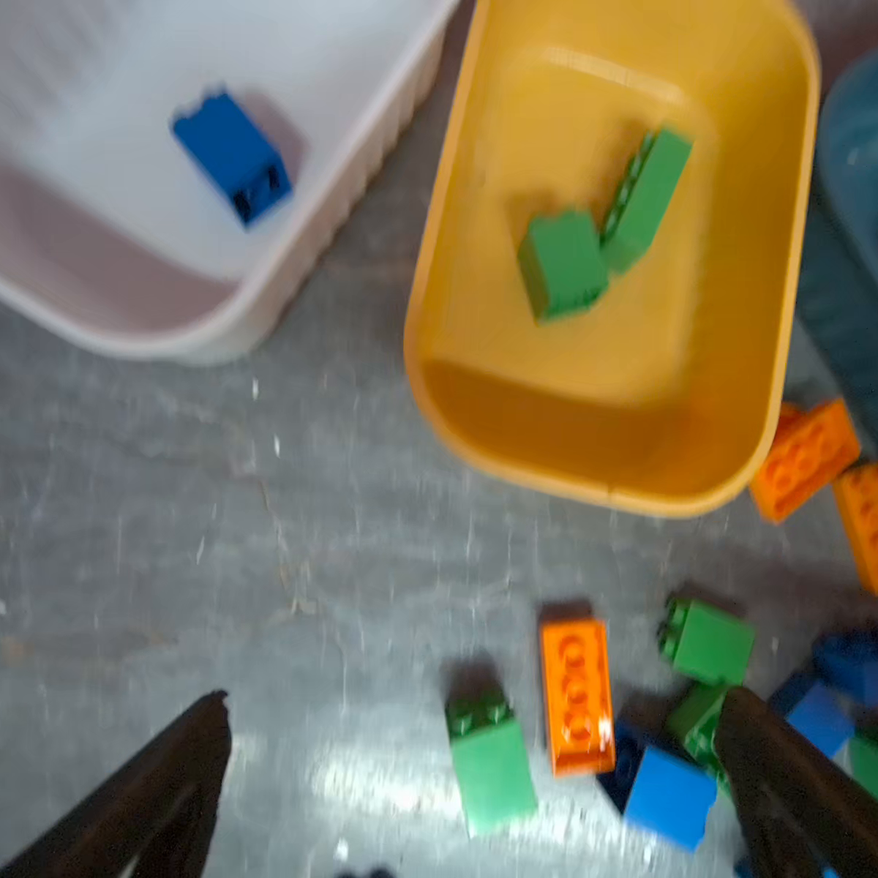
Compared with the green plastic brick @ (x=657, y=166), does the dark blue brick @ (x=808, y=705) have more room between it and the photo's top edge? yes
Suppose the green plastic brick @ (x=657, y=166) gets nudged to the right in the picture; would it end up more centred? no
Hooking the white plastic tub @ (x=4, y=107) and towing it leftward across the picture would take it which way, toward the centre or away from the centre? away from the centre
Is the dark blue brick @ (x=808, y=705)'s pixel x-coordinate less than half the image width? no
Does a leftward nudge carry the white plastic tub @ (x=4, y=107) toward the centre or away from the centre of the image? away from the centre
